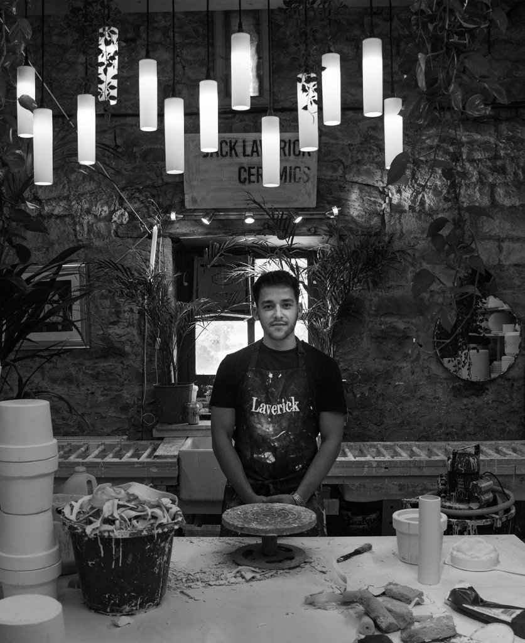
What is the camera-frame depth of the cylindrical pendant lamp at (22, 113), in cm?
300.6
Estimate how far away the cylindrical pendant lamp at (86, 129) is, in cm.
318.0
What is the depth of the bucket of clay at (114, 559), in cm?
170.4
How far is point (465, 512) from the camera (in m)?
2.87
